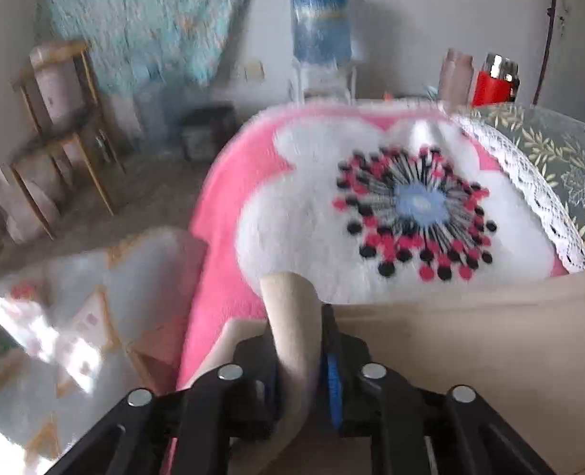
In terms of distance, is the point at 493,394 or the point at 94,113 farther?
the point at 94,113

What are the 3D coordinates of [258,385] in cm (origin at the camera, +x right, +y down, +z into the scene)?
(-0.9, 4.1, 7.4)

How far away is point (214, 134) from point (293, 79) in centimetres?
45.1

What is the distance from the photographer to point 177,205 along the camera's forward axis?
1093mm

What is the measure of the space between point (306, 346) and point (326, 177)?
134mm

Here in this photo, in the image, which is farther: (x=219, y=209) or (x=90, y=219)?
(x=90, y=219)

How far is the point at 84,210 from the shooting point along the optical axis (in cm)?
111.7

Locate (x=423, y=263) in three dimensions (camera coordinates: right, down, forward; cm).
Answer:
(7.6, 1.5, 16.0)

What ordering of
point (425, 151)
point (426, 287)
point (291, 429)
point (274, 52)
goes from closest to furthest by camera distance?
point (291, 429) → point (426, 287) → point (425, 151) → point (274, 52)

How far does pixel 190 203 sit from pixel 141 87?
667 mm

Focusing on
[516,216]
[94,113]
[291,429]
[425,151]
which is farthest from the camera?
[94,113]

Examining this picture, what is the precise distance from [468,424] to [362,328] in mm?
70

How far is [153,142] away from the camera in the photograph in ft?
4.398

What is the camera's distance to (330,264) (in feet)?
0.516

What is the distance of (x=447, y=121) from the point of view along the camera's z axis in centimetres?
27.2

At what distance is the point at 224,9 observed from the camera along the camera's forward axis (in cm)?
103.6

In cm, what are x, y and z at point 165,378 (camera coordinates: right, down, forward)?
(-7.0, 7.7, 13.9)

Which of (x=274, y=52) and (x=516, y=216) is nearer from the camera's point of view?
(x=516, y=216)

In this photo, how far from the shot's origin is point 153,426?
0.059 m

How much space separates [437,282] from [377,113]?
20.6 cm

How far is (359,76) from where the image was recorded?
51.72 inches

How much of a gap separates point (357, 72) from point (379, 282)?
1.458 meters

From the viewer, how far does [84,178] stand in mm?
1301
